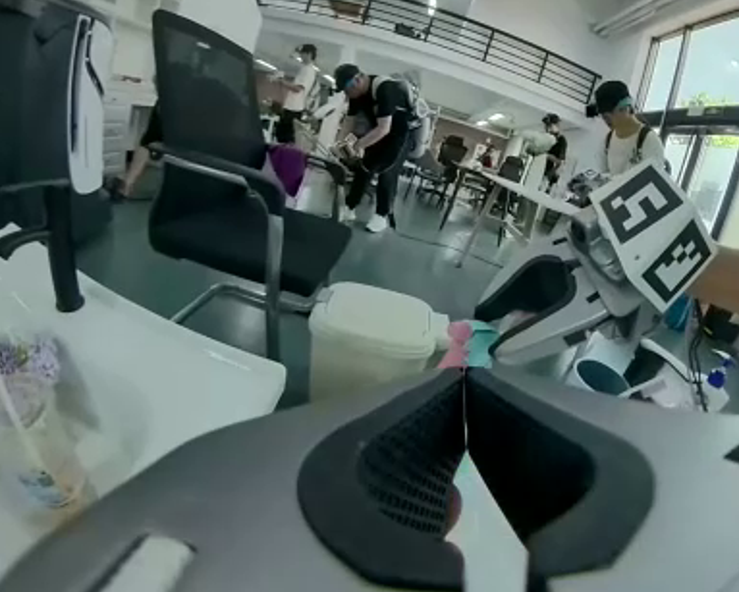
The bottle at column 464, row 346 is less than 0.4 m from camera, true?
Yes.
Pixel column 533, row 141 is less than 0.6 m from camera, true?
No.
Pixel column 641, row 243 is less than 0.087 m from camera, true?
No.
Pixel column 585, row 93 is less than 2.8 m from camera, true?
No.
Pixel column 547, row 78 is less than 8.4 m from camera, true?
Yes.
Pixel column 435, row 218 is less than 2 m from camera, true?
No.
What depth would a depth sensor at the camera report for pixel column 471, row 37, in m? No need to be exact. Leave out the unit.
3.6
